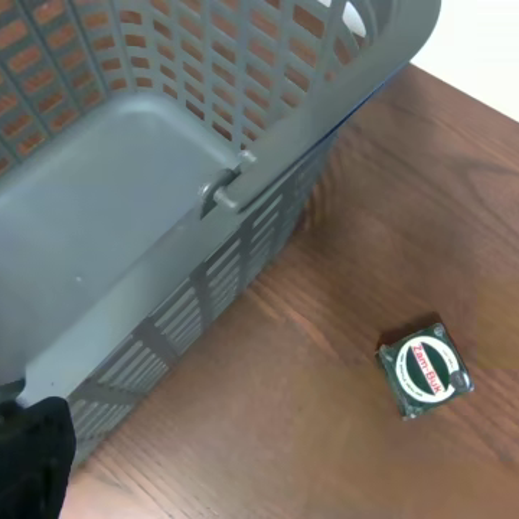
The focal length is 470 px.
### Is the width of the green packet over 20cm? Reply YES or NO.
NO

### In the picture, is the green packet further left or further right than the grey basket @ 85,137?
right

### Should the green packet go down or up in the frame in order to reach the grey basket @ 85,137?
up

